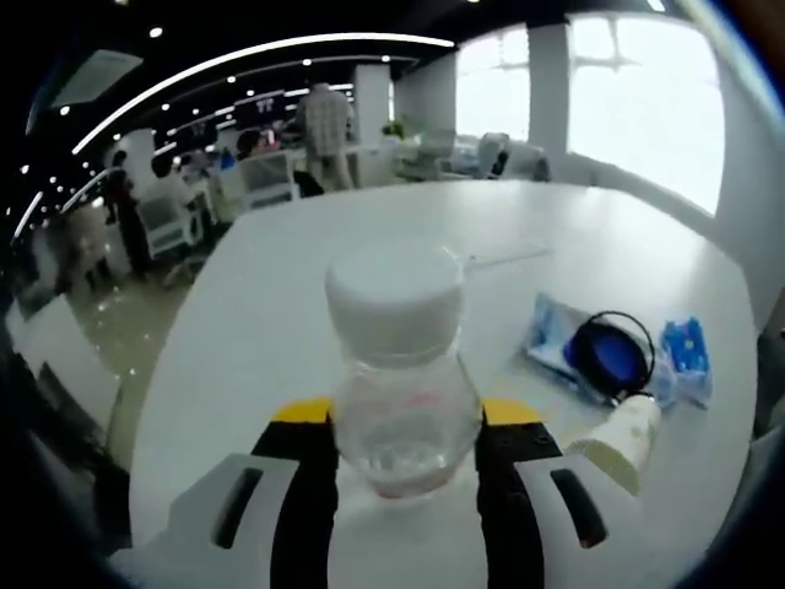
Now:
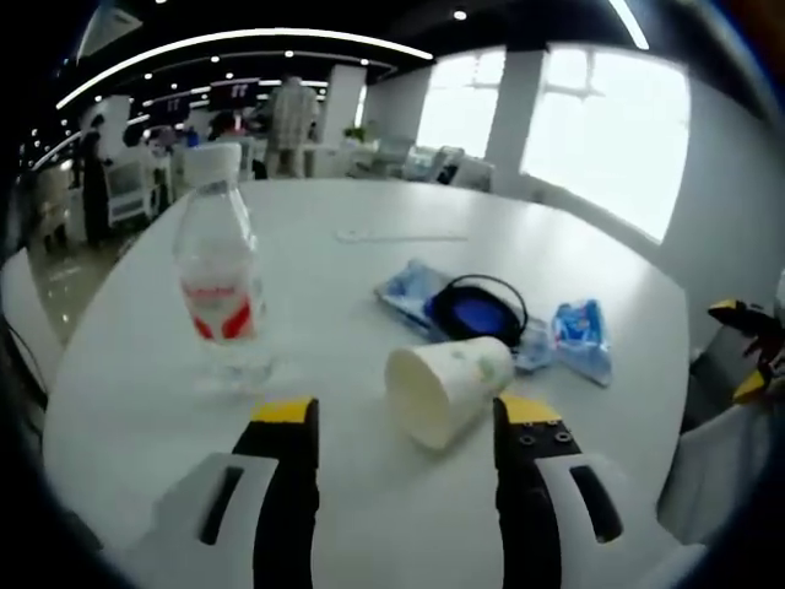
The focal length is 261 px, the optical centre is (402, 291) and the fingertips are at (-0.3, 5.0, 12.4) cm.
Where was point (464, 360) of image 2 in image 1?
[641, 435]
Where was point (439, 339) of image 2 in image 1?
[591, 395]
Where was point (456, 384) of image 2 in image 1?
[641, 463]
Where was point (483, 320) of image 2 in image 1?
[621, 364]
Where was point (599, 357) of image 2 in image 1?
[706, 382]
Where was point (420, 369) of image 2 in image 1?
[614, 461]
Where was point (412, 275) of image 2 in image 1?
[546, 318]
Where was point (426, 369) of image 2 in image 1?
[623, 460]
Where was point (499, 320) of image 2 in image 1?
[635, 362]
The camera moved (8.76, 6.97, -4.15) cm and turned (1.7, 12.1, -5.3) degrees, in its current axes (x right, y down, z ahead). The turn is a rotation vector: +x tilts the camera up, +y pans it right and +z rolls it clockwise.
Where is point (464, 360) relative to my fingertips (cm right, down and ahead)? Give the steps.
Same point in image 1: (641, 435)
Lens distortion: too large to triangulate
Depth by eye ~ 16.3 cm
Right of the camera ~ 4.0 cm
Down from the camera ~ 4.5 cm
Offset = (right, down, depth) - fingertips = (4.0, 4.5, 16.3) - (-0.3, 5.0, 12.4) = (4.3, -0.5, 3.9) cm
Would closing now pinch that exact spot? no
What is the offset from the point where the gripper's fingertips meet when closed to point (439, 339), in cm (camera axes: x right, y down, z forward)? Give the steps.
Same point in image 1: (591, 395)
Lens distortion: too large to triangulate
Depth by eye ~ 25.7 cm
Right of the camera ~ 3.8 cm
Down from the camera ~ 4.8 cm
Offset = (right, down, depth) - fingertips = (3.8, 4.8, 25.7) - (-0.3, 5.0, 12.4) = (4.1, -0.2, 13.3) cm
Would closing now pinch that exact spot? no
